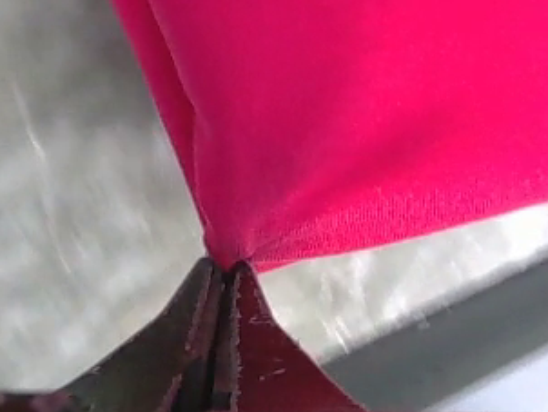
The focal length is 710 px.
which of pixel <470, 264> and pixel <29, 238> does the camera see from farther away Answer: Pixel <470, 264>
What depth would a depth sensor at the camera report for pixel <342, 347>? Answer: About 30.7 centimeters
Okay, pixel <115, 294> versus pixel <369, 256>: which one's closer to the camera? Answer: Pixel <115, 294>
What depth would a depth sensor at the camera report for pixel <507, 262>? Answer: About 32.0 centimeters
